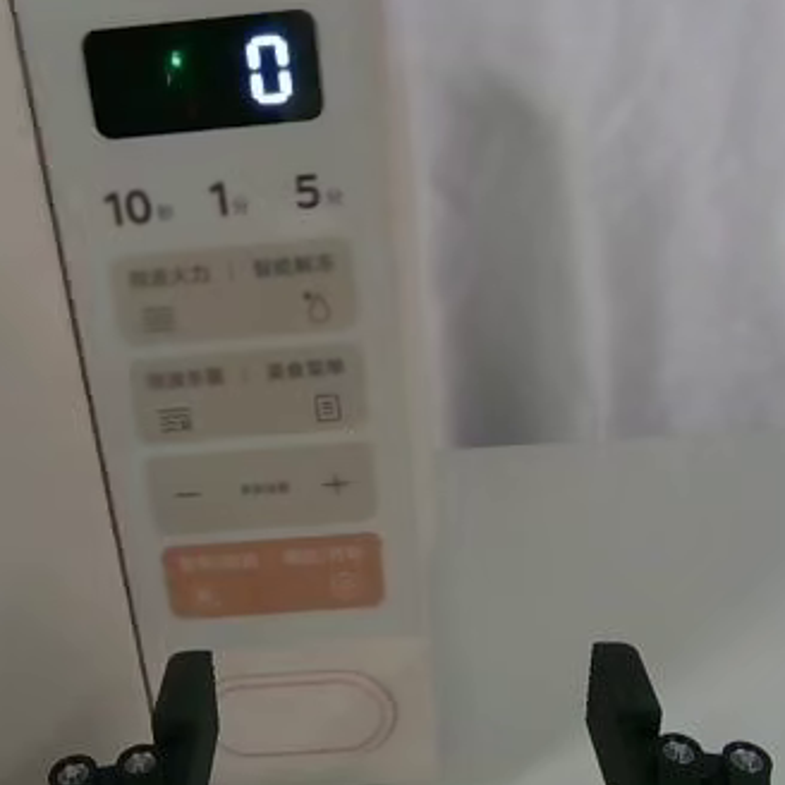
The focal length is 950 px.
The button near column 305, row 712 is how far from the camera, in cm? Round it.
27 cm
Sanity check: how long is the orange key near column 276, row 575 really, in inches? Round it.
2 in
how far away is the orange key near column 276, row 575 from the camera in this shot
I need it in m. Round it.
0.25 m
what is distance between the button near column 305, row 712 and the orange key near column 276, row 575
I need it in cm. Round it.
5 cm
